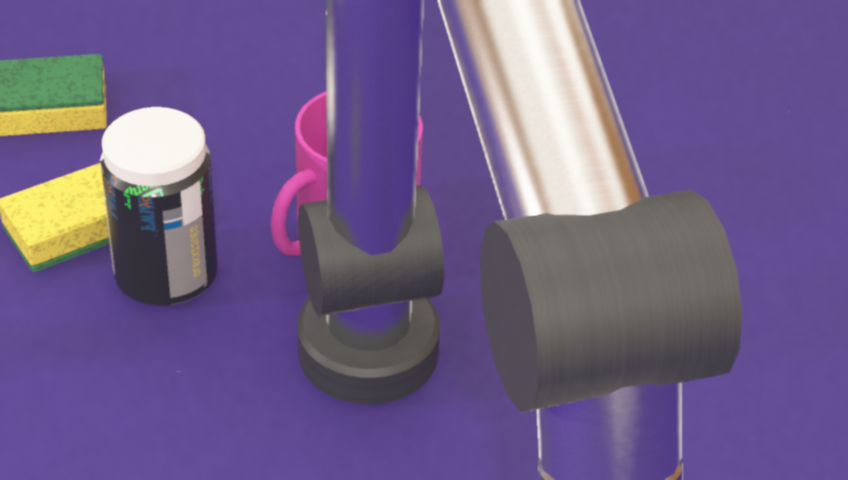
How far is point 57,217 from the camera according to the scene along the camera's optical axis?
1.276 metres

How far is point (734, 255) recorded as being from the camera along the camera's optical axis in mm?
1313

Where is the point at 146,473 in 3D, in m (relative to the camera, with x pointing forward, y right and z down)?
(1.145, -0.180, 0.151)

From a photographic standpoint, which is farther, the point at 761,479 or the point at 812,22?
the point at 812,22

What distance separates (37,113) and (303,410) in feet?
1.171

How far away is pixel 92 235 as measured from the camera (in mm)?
1284

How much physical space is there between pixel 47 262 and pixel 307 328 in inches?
8.41

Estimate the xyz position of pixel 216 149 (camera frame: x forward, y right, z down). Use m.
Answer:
(1.382, -0.162, -0.071)

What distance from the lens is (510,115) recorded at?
70.2 cm

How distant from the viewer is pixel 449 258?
4.268 ft

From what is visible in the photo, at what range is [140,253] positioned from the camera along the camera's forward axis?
1.214m

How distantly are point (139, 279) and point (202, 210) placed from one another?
7.1 cm

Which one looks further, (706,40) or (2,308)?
(706,40)

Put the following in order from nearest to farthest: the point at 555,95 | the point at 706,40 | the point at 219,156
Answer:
the point at 555,95 < the point at 219,156 < the point at 706,40

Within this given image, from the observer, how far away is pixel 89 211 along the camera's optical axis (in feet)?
4.204

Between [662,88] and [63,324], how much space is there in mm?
532

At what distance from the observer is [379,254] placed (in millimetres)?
1122
